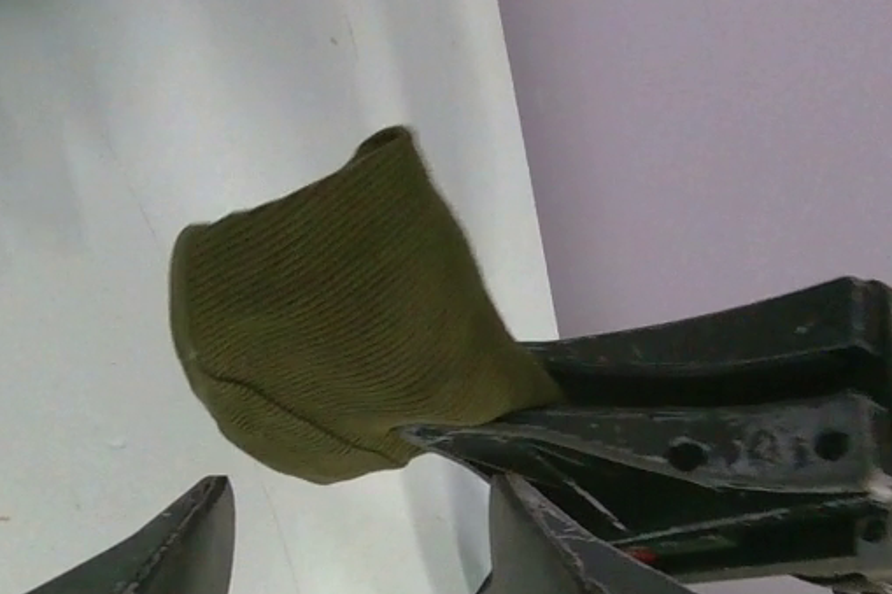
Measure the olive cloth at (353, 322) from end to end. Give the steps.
True size ≈ 8.1 cm
Endpoints: (199, 400), (474, 263)
Size in the image = √((474 - 199)² + (400 - 263)²) = 307 px
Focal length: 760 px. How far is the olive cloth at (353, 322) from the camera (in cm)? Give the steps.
Distance from the camera = focal length · true size / size in the image = 760 · 8.1 / 307 = 20.1 cm
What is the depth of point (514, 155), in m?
0.650
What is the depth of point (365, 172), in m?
0.169
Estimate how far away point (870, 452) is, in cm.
17.0
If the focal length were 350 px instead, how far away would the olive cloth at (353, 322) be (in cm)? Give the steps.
Distance from the camera = focal length · true size / size in the image = 350 · 8.1 / 307 = 9.2 cm
